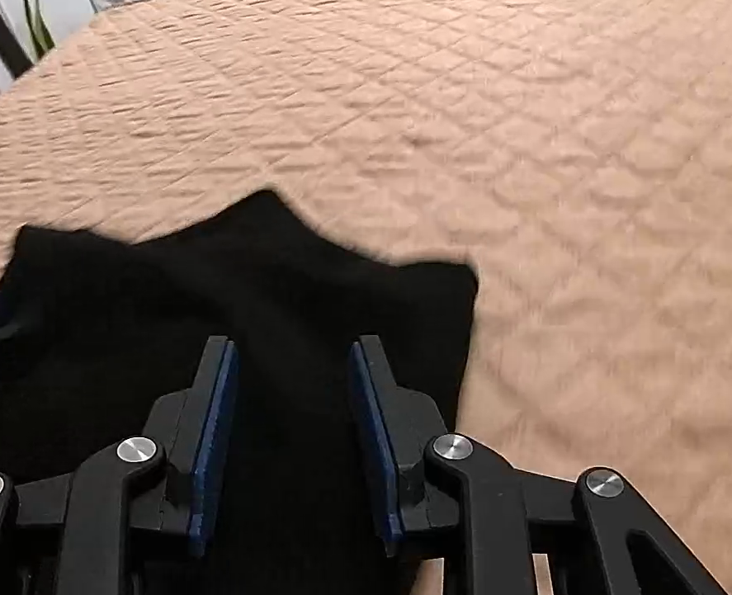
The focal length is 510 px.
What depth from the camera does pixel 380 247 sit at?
19.9cm

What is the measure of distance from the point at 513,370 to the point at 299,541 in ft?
0.267

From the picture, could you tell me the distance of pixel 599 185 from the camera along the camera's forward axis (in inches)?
7.73

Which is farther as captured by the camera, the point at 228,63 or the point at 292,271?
the point at 228,63

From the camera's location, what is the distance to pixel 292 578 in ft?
0.360

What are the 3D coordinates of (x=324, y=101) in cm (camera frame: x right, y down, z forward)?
(-2.2, -11.3, 27.9)

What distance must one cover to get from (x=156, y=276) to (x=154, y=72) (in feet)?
0.970

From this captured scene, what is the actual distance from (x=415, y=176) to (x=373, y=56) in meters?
0.135

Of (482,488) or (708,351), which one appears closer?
(482,488)

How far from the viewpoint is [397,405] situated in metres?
0.097

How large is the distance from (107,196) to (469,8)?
0.292m

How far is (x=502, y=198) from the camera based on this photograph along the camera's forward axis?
0.203m

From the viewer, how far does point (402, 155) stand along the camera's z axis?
23.3cm

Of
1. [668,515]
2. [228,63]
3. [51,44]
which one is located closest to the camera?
[668,515]

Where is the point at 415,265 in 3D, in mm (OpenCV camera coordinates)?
(16, -10, 166)

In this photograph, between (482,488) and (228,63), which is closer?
(482,488)

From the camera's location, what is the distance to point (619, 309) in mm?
159

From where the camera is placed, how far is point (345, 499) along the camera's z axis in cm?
12.1

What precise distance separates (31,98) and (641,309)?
21.87 inches

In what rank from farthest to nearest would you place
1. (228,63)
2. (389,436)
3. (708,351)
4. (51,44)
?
(51,44), (228,63), (708,351), (389,436)

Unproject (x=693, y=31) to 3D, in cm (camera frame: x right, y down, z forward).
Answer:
(24.0, -17.0, 26.6)

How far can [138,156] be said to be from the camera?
0.284 metres

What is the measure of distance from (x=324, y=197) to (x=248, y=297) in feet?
0.258
